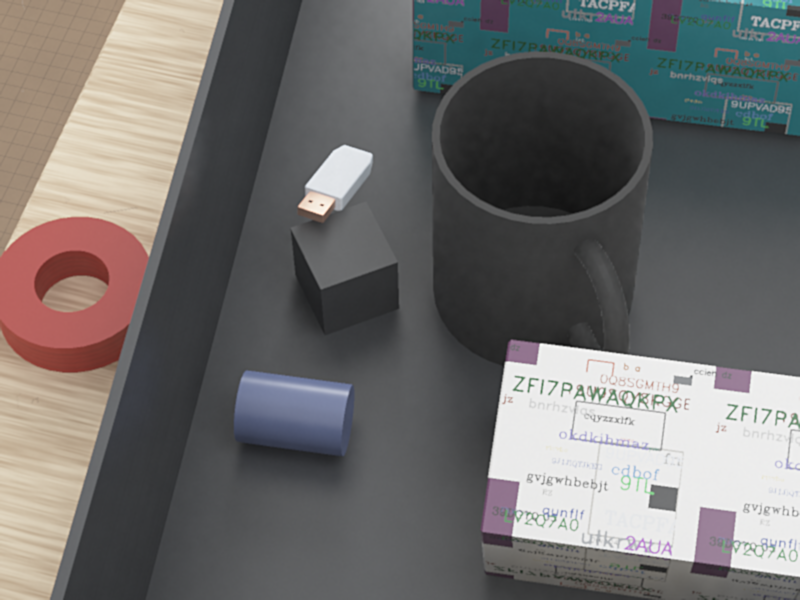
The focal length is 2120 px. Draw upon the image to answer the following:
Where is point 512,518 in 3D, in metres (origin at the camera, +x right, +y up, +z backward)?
(0.041, -0.079, -0.770)

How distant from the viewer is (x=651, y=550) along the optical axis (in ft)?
2.504

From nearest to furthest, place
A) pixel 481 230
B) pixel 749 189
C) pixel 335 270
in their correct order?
1. pixel 481 230
2. pixel 335 270
3. pixel 749 189

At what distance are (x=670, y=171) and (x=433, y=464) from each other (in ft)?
0.603

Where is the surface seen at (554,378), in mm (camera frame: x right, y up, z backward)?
(57, -29, -788)

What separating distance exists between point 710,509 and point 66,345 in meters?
0.281

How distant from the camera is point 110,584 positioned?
76.8 cm

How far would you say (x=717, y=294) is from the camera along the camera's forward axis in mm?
909

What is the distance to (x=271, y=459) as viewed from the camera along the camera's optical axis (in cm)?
86.6

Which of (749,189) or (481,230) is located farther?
(749,189)

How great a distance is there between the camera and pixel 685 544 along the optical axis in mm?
763

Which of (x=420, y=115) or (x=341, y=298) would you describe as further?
(x=420, y=115)

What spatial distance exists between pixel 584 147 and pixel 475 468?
14.3 cm

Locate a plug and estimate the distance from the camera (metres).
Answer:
[335, 183], 0.897 metres

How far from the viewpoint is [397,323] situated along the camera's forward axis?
903mm

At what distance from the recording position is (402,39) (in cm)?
99.4

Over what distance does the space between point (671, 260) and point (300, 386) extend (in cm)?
17.9

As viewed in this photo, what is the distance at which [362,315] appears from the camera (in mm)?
900
